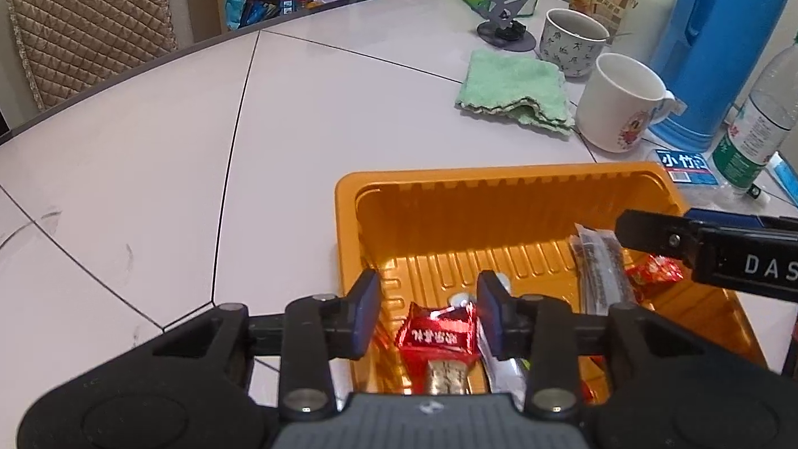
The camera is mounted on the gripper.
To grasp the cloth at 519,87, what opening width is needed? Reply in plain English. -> The breadth of the cloth at 519,87 is about 11.5 cm.
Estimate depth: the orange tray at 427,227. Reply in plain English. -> Measured from the camera, the orange tray at 427,227 is 29.8 cm away.
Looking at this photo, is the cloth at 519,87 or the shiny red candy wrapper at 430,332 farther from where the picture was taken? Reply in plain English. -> Of the cloth at 519,87 and the shiny red candy wrapper at 430,332, the camera is farther from the cloth.
